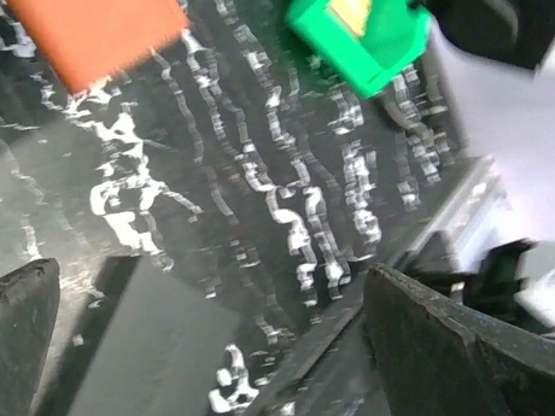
1. whether the surface at (340, 45) is farther from the viewer than the surface at (167, 382)
Reply YES or NO.
YES
2. I'd like the distance from the camera to the surface at (75, 341). A rough figure will do.
32 cm
3. Report the depth value at the surface at (260, 200). A rough figure will do.
45 cm
4. The surface at (310, 375) is less than 100 cm from camera, true? Reply YES or NO.
YES
5. The surface at (249, 87): less than 30 cm from camera? Reply YES or NO.
NO
